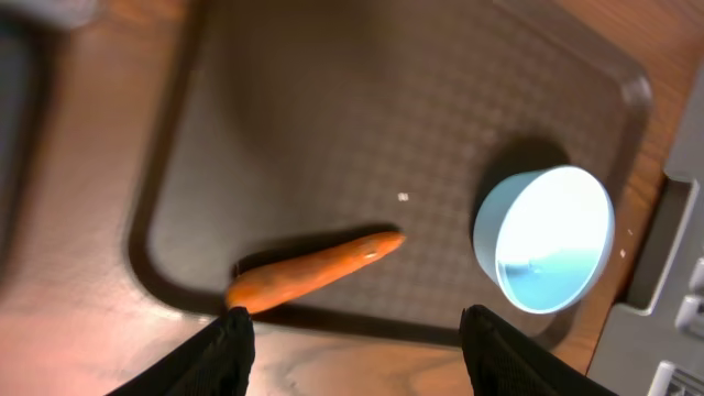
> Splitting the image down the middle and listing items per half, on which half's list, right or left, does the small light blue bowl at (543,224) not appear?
left
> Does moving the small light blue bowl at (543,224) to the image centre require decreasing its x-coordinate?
yes
